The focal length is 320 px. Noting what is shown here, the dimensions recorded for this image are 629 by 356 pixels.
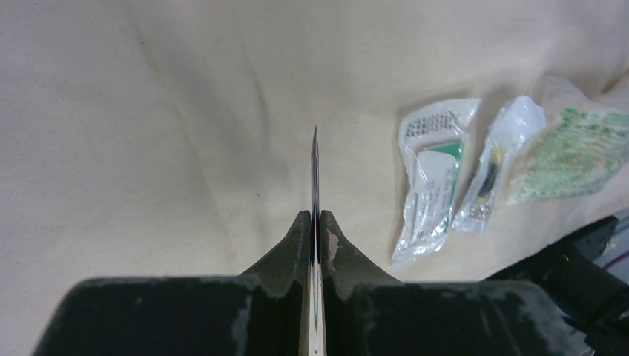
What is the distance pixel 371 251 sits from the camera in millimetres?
230

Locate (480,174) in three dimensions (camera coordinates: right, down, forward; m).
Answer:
(0.114, -0.003, 0.226)

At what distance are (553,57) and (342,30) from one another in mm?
159

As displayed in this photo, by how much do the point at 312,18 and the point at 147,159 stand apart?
95mm

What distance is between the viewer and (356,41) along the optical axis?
15.2 cm

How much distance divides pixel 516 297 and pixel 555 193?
27.5 cm

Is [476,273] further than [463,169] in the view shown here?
Yes

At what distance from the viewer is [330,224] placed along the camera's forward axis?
12.3 cm

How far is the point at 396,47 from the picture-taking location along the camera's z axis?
0.16 m

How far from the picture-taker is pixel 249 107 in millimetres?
147

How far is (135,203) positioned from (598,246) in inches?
19.81

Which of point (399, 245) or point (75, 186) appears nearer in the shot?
point (75, 186)

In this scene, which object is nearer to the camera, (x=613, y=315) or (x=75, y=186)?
(x=75, y=186)

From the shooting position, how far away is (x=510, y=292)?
33 mm

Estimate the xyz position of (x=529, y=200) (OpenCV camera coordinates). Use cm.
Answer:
(16.9, 1.7, 25.7)

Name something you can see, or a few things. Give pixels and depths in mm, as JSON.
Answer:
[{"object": "cloth", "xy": [147, 110], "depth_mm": 130}]

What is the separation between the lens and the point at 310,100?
15.7cm

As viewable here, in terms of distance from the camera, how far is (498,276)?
33.4 cm
